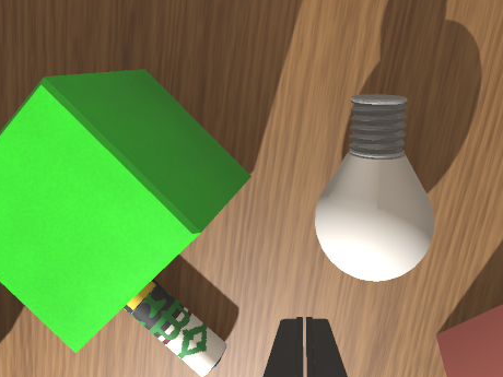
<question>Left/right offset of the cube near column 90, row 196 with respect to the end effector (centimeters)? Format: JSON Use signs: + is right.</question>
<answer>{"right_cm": -5}</answer>
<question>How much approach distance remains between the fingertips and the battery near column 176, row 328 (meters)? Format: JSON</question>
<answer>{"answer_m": 0.05}</answer>
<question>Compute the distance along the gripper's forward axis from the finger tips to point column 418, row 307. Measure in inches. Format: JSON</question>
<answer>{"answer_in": 2}</answer>
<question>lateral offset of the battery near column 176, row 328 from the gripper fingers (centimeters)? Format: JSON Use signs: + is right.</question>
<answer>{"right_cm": -5}</answer>
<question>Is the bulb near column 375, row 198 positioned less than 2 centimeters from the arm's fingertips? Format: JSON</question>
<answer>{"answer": false}</answer>
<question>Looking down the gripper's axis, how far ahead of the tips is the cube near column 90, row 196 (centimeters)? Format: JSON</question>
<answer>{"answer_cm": 2}</answer>
